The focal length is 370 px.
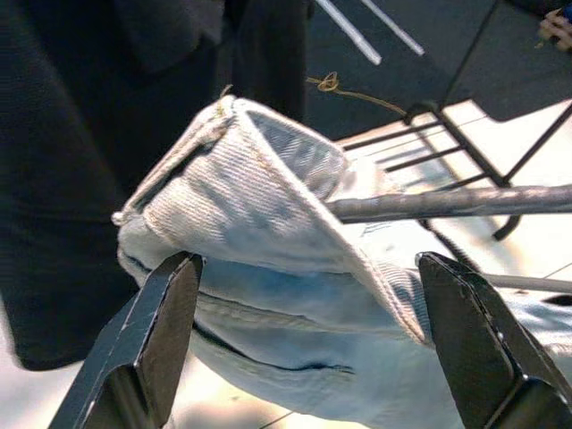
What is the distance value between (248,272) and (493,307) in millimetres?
65

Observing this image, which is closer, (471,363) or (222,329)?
(471,363)

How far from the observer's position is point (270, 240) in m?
0.093

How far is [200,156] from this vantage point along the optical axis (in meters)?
0.088

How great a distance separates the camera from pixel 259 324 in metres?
0.136

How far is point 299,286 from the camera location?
0.386 feet

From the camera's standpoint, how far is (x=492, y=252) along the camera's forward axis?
92.3cm

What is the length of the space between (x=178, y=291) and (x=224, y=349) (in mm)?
79

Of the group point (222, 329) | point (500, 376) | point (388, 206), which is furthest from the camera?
point (222, 329)

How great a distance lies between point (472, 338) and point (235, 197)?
0.203 feet

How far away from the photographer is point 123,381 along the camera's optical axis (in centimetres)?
6.4

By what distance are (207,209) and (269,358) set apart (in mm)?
85

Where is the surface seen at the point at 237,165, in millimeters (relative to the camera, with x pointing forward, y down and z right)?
(85, -11, -12)

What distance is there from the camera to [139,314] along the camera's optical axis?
0.243 ft

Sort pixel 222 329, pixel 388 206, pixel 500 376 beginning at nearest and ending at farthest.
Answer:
1. pixel 500 376
2. pixel 388 206
3. pixel 222 329

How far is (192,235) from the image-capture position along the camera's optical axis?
0.095 m

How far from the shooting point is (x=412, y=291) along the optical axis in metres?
0.103

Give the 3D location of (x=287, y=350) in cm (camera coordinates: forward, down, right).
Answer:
(14.6, 5.5, -0.1)

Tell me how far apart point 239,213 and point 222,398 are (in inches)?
32.19

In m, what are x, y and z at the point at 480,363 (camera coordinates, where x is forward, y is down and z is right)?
(0.075, 0.031, 0.040)

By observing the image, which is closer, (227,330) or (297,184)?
(297,184)

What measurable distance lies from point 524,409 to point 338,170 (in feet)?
0.269
